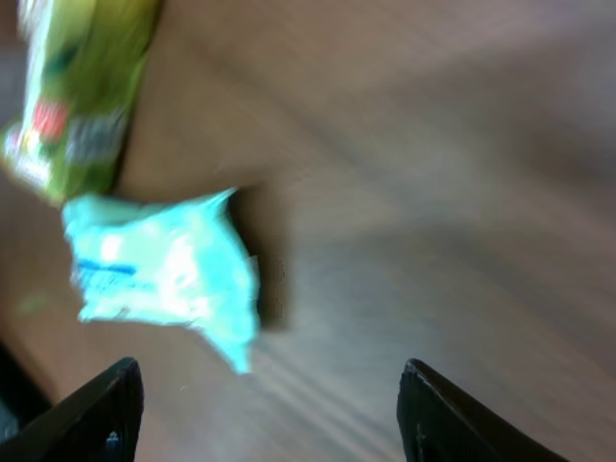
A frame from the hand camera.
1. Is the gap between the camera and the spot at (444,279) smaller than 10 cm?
No
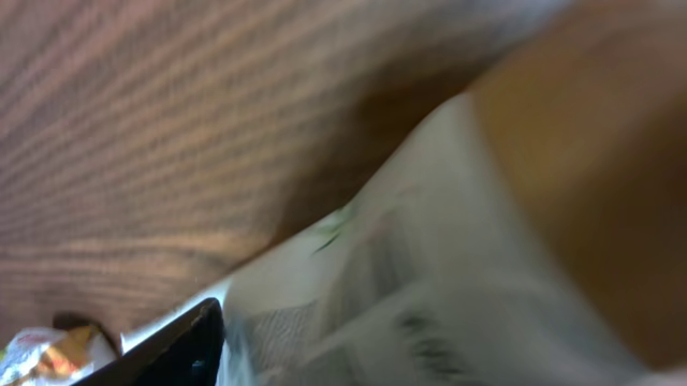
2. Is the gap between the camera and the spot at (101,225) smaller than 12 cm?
No
